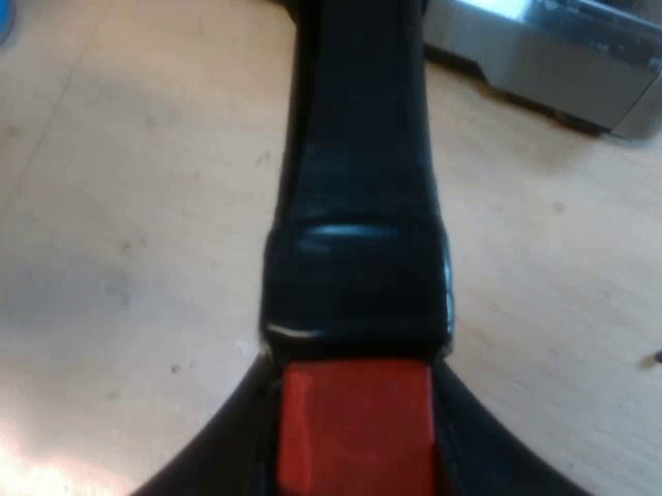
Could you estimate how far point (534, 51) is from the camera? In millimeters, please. about 256 mm
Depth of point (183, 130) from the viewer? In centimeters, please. about 29.4 cm
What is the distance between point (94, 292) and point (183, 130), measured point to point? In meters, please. about 0.084 m
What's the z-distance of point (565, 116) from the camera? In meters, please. about 0.286 m
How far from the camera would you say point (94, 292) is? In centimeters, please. about 27.3 cm
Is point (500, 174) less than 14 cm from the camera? nope
